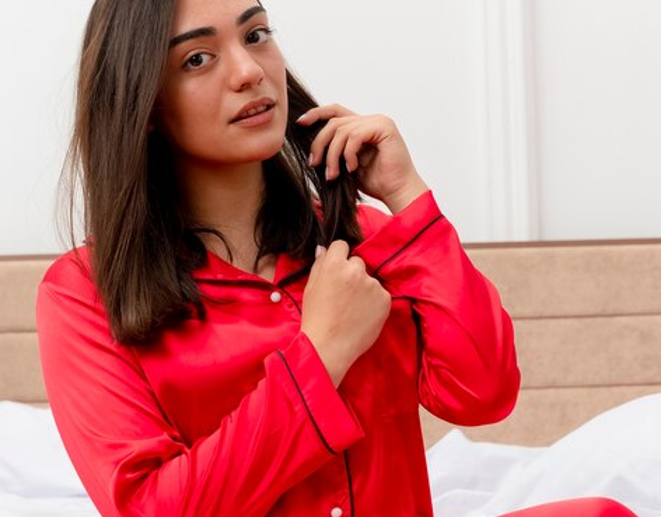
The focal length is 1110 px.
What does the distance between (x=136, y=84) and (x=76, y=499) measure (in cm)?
138

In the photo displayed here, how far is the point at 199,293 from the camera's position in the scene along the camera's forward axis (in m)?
1.37

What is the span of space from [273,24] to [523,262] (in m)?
0.92

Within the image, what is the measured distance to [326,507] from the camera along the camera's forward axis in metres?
1.31

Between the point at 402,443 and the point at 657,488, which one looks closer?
the point at 402,443

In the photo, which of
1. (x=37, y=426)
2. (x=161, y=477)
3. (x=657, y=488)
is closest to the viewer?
(x=161, y=477)

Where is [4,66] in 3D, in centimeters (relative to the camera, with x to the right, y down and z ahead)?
(-88, -52, 299)

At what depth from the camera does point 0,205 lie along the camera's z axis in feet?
9.78

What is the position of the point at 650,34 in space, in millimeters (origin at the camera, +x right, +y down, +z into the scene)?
(846, -592, 2920)

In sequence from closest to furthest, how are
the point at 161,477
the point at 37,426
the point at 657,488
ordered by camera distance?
the point at 161,477 → the point at 657,488 → the point at 37,426

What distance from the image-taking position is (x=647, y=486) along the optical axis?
2.13 metres

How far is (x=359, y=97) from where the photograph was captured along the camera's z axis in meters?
2.94

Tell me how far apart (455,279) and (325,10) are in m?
1.69

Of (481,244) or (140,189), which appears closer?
(140,189)

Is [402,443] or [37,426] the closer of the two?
[402,443]

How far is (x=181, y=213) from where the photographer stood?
1475 millimetres

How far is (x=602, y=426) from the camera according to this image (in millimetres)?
2311

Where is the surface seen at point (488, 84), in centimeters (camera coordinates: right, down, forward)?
(41, -45, 290)

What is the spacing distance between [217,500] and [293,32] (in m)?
1.93

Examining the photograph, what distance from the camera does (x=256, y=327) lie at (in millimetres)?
1373

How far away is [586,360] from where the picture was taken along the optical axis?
2754mm

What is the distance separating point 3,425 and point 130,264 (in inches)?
54.0

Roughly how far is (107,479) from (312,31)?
1.92 metres
